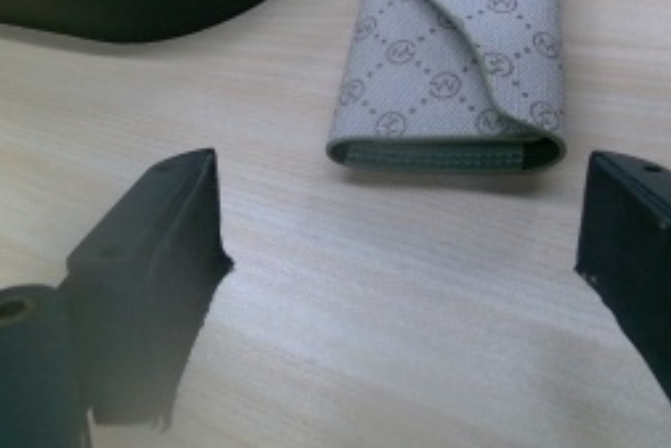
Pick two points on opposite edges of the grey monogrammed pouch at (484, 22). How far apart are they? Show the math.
Physical size: about 5.9 cm
Edges: (356, 22), (558, 22)
Size in the image = 558 - 356 = 202 px
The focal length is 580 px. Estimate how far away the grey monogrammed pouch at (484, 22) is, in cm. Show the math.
Distance = focal length * physical size / size in the image = 580 * 5.9 / 202 = 16.9 cm
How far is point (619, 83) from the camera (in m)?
0.17
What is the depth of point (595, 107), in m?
0.17
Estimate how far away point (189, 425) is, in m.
0.14
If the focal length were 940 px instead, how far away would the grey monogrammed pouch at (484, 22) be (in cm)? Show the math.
Distance = focal length * physical size / size in the image = 940 * 5.9 / 202 = 27.5 cm
